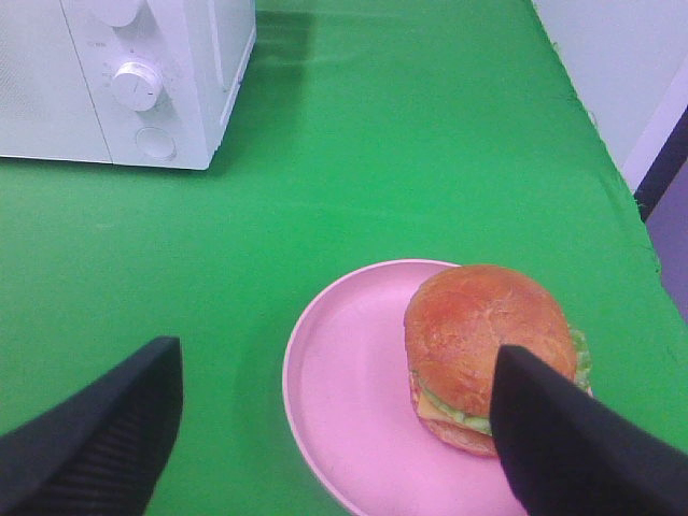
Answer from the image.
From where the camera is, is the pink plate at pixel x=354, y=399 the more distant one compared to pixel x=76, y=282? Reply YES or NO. NO
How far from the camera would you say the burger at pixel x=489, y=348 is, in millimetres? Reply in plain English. The range from the camera to the burger at pixel x=489, y=348 is 308 mm.
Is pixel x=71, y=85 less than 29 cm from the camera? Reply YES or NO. NO
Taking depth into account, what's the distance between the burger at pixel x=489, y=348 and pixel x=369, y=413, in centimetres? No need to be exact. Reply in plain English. The straight-line distance between the burger at pixel x=489, y=348 and pixel x=369, y=413 is 11 cm.
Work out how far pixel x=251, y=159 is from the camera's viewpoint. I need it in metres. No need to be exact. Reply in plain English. The z-distance from the camera to pixel x=251, y=159 is 0.56 m.
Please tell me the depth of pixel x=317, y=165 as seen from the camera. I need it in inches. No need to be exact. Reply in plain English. The distance from the camera to pixel x=317, y=165 is 22 in.
